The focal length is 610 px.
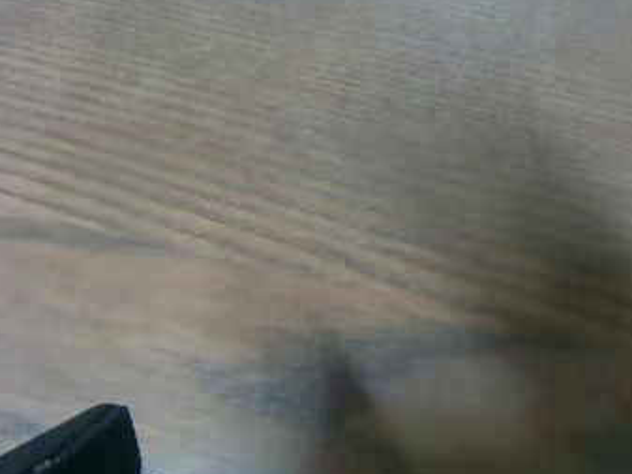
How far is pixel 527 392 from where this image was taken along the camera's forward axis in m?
0.183

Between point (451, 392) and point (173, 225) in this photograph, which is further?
point (173, 225)

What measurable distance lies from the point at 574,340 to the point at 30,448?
0.521 ft

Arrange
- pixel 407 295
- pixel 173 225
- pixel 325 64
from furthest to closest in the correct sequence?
pixel 325 64
pixel 173 225
pixel 407 295

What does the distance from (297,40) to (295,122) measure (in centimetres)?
4.2

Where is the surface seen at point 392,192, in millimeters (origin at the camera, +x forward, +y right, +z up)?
(218, 28, 16)

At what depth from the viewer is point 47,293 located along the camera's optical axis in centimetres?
21.7

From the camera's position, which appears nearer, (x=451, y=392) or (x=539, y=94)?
(x=451, y=392)

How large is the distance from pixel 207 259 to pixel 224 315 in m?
0.021

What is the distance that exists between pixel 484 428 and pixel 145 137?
0.525 feet

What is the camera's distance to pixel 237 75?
248mm

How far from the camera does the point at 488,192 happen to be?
0.214m

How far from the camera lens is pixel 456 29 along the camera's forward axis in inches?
9.80

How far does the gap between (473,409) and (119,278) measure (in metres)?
0.124

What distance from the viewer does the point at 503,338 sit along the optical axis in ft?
0.627

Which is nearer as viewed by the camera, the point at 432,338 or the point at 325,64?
the point at 432,338

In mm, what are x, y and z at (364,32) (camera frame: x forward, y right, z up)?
(252, 21, 85)

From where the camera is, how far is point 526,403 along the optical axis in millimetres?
182

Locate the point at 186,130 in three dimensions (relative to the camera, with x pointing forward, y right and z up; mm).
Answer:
(239, -48, 40)

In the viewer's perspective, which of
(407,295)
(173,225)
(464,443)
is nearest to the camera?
(464,443)

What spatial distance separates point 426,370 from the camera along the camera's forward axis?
7.49 inches

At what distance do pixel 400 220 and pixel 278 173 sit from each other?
4.8 cm

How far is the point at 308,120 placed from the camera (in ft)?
0.772
